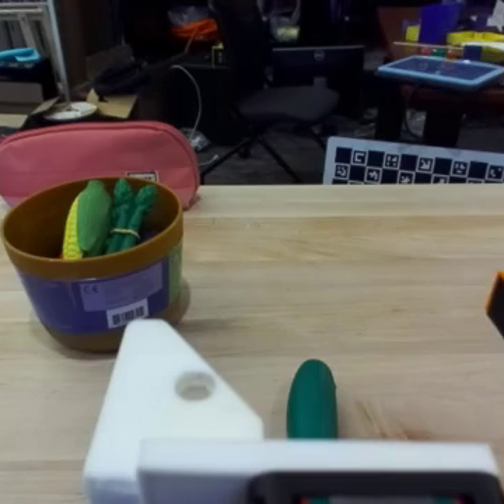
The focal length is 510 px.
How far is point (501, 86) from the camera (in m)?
1.46
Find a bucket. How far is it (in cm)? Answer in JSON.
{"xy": [91, 293], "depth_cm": 37.6}
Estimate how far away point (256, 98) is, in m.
2.48
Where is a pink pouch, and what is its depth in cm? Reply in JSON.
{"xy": [48, 156], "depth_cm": 56.6}
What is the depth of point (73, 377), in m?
0.39
